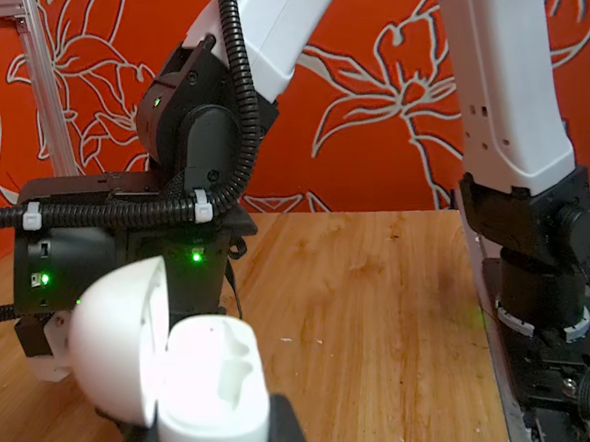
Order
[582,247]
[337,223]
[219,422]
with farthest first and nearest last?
[337,223] → [582,247] → [219,422]

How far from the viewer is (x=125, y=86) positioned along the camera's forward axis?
81.3 centimetres

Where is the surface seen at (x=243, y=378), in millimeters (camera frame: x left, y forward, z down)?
(10, 87, 26)

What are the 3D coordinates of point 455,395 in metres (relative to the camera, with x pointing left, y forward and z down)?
(-0.122, 0.419, 0.127)

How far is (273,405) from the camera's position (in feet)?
0.303

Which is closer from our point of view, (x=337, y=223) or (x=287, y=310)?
(x=287, y=310)

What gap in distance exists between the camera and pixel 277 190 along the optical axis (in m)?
0.840

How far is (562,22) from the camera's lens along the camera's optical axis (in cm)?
65.7

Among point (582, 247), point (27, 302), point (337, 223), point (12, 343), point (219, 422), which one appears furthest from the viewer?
point (337, 223)

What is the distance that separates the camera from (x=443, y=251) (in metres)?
0.615

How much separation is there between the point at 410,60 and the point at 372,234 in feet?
0.831

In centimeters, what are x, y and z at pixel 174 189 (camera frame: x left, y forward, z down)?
(6.4, 23.7, -1.6)

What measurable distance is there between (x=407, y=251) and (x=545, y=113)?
274mm

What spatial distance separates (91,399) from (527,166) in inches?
14.58

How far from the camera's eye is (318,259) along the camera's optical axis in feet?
2.050

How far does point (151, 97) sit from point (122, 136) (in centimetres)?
65.1

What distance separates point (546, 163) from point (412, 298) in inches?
7.84

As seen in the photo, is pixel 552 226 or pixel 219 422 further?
pixel 552 226

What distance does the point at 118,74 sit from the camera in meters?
0.806

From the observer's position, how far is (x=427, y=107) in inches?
28.93

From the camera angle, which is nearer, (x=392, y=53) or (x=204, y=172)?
(x=204, y=172)

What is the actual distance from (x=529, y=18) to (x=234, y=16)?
0.728 ft

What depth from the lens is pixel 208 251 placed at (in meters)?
0.266
